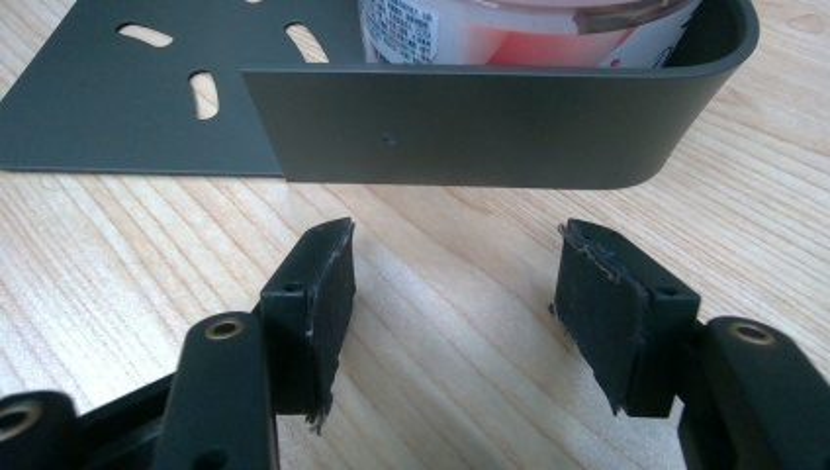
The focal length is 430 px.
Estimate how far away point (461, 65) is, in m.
0.093
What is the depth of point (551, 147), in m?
0.111
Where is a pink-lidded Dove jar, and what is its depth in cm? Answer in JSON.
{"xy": [537, 34], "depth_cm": 8.7}
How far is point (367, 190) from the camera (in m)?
0.126
